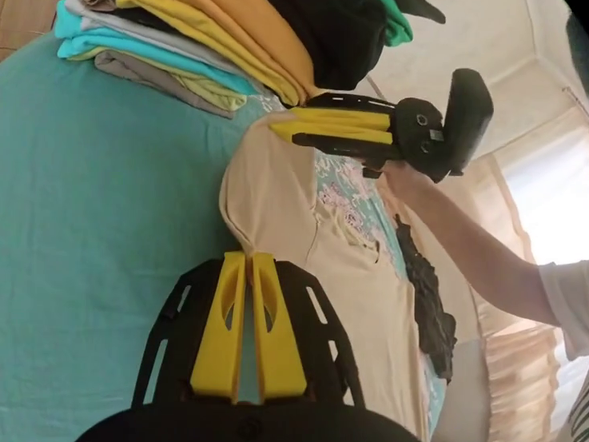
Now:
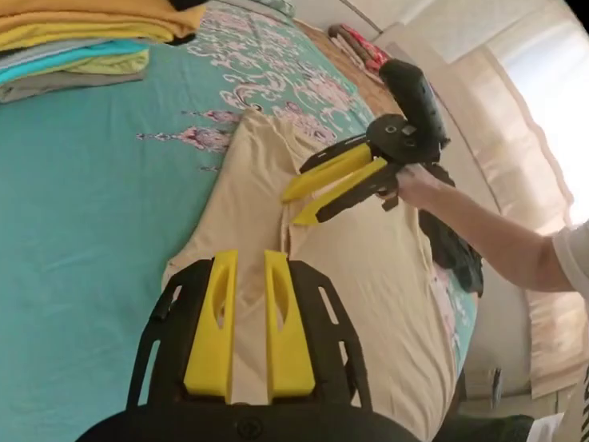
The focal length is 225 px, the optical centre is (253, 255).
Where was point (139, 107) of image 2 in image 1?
[229, 145]
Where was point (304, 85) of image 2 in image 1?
[341, 169]
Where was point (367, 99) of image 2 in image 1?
[379, 190]
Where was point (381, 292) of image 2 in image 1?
[384, 363]
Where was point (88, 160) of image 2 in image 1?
[185, 175]
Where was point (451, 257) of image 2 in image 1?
[432, 343]
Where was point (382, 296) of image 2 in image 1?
[385, 366]
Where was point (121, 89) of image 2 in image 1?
[213, 119]
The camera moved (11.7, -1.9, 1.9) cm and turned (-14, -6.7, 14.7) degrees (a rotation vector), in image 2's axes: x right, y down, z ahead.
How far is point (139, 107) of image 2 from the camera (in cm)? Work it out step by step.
Same point in image 1: (229, 145)
Lens distortion: too large to triangulate
Depth ≈ 27.0 cm
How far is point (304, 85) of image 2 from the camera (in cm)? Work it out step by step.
Same point in image 1: (341, 169)
Lens distortion: too large to triangulate
Depth ≈ 54.2 cm
